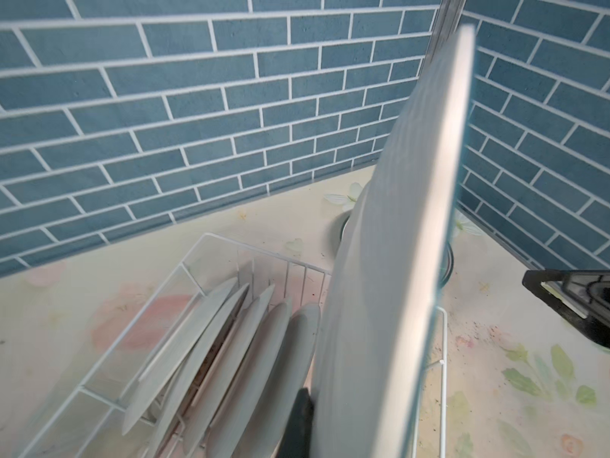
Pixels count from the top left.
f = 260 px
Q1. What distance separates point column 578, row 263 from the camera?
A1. Approx. 46.7 cm

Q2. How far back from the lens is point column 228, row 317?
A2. Approx. 24.6 cm

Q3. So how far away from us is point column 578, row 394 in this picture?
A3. Approx. 33.0 cm

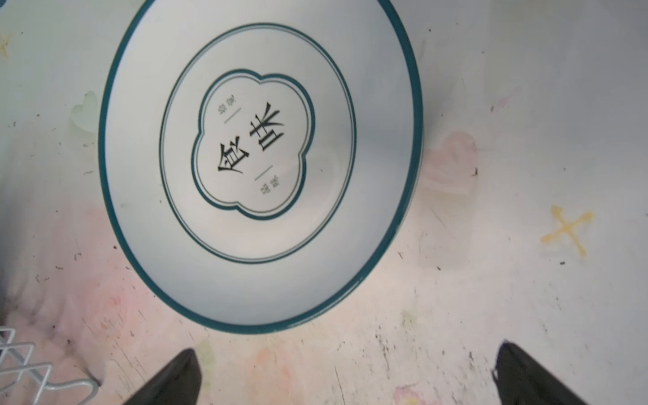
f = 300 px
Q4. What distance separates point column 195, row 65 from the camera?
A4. Approx. 19.3 cm

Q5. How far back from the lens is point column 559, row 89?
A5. Approx. 14.8 cm

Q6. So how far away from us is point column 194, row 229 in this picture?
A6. Approx. 19.6 cm

